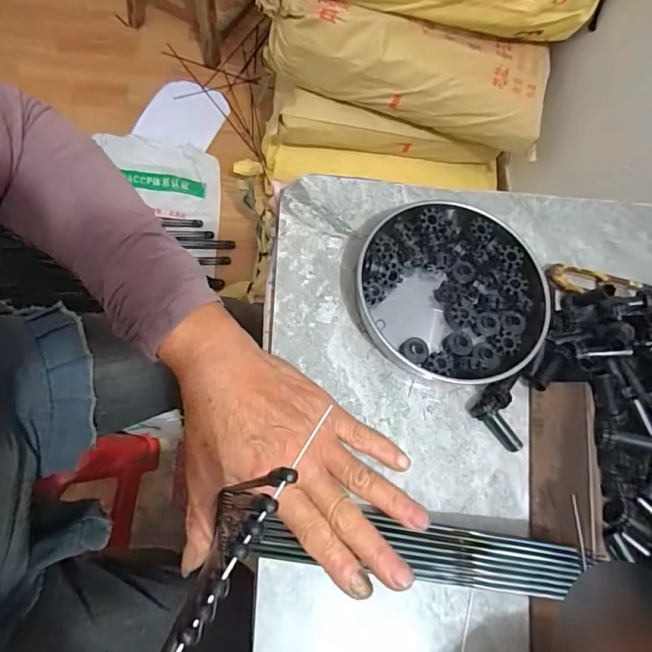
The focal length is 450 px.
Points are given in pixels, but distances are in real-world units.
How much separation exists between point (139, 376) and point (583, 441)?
0.395 meters

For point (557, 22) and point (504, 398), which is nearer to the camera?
point (504, 398)

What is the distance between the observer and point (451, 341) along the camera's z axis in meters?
0.339

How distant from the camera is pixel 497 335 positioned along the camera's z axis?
1.133 feet

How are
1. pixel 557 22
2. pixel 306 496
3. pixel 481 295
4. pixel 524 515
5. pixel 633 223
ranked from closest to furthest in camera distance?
pixel 306 496 → pixel 524 515 → pixel 481 295 → pixel 633 223 → pixel 557 22

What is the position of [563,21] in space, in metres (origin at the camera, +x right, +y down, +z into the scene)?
(0.471, -0.611, 0.917)

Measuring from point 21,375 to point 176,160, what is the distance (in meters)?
1.007

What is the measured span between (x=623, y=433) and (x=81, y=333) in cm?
47.7

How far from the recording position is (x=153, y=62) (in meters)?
1.442

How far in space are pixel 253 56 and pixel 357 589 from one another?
163.4cm

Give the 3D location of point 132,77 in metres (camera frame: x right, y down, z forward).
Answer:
(-0.647, -0.830, 1.424)

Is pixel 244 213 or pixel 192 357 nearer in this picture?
pixel 192 357

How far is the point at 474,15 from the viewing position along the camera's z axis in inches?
34.65

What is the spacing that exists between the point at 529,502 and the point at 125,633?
0.374 metres

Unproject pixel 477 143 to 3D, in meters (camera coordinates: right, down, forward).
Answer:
(0.350, -0.428, 1.068)

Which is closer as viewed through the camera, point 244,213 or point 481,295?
point 481,295

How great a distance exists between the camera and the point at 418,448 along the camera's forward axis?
0.318 m

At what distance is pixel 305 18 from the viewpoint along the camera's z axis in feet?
2.822

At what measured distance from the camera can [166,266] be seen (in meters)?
0.286

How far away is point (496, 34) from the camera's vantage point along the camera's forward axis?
93.5 centimetres

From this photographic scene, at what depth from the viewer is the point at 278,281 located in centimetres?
34.6

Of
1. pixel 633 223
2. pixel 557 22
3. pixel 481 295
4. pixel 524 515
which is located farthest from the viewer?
pixel 557 22

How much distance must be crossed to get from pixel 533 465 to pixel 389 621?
137mm
